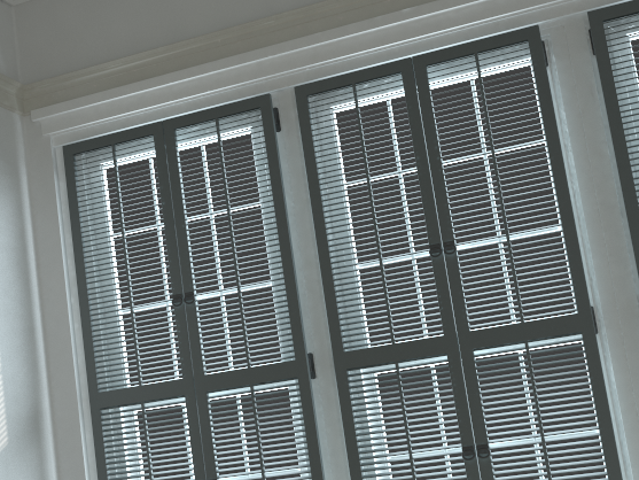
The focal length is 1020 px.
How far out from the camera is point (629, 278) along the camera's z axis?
3.27 meters

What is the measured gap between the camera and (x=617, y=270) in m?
3.28

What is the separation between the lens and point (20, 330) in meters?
3.70

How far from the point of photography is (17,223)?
383 centimetres

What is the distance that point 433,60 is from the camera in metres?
3.51

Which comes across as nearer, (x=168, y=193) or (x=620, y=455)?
(x=620, y=455)

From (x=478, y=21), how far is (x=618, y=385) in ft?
4.24

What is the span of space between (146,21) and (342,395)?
1.62m

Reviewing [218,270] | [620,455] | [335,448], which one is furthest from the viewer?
[218,270]

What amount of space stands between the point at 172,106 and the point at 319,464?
1437 mm

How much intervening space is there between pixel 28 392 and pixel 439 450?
4.92ft

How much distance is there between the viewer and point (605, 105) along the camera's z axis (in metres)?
3.31

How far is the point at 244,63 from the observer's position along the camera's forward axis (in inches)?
146

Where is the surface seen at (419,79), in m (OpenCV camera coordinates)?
(0.34, -0.55, 3.51)

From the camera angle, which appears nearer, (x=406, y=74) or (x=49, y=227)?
(x=406, y=74)

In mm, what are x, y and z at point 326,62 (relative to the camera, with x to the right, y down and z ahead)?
(23, -630, 3657)

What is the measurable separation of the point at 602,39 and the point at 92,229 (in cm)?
197

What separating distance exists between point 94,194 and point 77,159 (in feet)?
0.53

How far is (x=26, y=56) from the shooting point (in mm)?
4053

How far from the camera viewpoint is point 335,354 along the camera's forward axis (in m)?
3.47

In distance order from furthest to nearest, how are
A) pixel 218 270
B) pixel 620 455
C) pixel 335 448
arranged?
1. pixel 218 270
2. pixel 335 448
3. pixel 620 455

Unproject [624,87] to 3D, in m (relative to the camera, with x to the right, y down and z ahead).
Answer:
(0.99, -0.49, 3.37)

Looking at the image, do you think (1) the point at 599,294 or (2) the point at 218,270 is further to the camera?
(2) the point at 218,270
